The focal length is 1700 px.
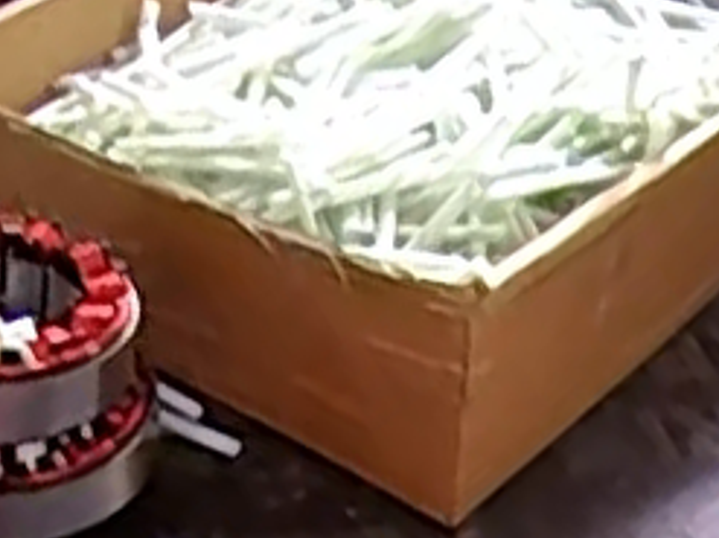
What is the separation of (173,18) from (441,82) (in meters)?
0.13

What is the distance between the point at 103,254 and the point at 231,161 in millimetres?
64

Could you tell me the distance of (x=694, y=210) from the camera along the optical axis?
1.904 feet

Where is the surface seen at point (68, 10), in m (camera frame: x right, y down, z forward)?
(-0.106, -0.095, 0.638)

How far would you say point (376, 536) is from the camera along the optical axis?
0.53 m

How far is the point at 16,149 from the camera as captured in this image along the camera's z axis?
1.887 ft

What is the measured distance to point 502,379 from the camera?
525mm

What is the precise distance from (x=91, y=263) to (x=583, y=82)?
188mm

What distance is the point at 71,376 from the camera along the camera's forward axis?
1.575ft

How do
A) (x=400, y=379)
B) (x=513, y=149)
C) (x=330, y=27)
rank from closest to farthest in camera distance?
(x=400, y=379)
(x=513, y=149)
(x=330, y=27)

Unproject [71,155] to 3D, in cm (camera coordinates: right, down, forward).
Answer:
(-9.4, -3.7, 56.5)

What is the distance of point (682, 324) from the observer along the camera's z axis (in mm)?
627

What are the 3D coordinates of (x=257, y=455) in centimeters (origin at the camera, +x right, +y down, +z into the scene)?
(-3.4, 6.2, 56.9)

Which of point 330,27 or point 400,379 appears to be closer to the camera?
point 400,379

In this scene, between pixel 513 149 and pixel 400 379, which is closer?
pixel 400 379

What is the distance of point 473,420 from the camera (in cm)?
51.9

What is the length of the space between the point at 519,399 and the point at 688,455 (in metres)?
0.07

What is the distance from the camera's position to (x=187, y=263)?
0.57 meters

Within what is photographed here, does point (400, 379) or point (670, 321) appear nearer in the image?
point (400, 379)

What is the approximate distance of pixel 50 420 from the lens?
48.5 centimetres

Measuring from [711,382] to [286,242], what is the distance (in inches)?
7.12

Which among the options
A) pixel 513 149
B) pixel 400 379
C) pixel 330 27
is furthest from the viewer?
pixel 330 27

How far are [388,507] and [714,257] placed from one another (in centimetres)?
16.9
